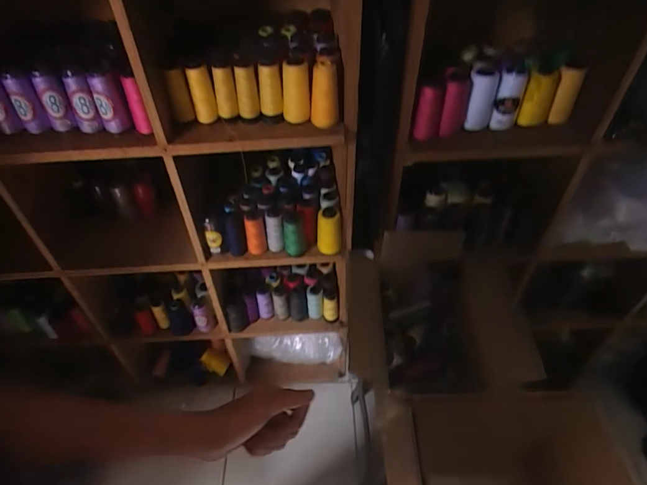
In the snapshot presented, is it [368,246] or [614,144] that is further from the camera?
[368,246]

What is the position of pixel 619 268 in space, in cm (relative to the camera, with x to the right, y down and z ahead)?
(76.4, 6.7, 115.4)

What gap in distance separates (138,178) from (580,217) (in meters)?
1.036

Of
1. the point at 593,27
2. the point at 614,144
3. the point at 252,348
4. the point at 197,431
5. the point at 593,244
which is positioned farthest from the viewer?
the point at 252,348

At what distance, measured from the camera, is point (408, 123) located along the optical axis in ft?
2.587

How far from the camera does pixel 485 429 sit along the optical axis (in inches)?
32.99

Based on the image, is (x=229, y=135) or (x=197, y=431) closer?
(x=197, y=431)

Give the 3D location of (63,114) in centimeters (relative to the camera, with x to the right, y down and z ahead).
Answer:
(-46.9, -23.1, 72.2)

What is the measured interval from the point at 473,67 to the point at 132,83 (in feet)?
1.939

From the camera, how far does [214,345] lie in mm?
1403

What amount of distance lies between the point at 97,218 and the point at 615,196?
1.197 m

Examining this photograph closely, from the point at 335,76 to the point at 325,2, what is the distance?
0.598 feet

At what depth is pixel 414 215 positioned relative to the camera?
0.953 meters

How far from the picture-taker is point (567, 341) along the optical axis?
1.289 metres

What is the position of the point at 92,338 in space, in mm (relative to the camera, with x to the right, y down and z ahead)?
(-665, 274, 1167)

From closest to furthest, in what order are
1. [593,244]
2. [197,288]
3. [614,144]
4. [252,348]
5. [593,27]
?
[593,27] < [614,144] < [593,244] < [197,288] < [252,348]

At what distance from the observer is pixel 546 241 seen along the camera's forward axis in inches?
38.17

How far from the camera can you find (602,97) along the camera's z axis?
0.750 m

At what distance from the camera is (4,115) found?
0.709 meters

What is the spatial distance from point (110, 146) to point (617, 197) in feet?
3.536

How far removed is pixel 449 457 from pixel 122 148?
0.838m

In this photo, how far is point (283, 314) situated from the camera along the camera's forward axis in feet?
3.932

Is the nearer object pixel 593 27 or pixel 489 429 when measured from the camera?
pixel 593 27
